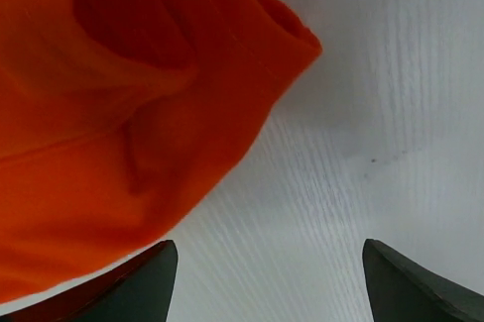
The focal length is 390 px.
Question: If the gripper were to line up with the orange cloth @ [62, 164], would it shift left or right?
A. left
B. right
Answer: A. left

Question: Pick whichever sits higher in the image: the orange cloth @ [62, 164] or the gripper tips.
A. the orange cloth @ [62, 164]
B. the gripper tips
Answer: A. the orange cloth @ [62, 164]

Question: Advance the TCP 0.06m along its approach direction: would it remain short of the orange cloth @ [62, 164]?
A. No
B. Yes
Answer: A. No

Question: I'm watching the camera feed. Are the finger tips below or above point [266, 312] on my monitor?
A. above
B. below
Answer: A. above

